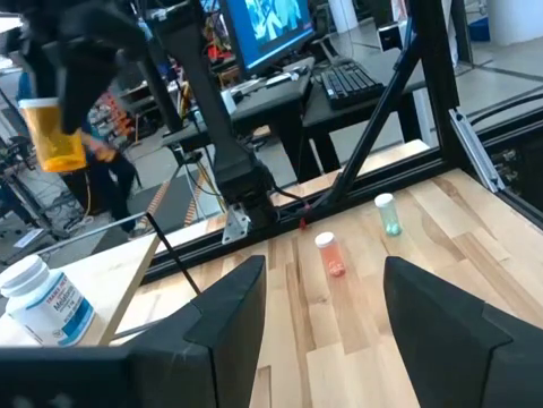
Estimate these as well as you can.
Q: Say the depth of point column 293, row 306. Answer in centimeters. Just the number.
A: 49.1
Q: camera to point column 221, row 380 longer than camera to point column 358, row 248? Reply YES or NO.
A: NO
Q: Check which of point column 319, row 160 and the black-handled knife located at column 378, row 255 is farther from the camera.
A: No black-handled knife visible
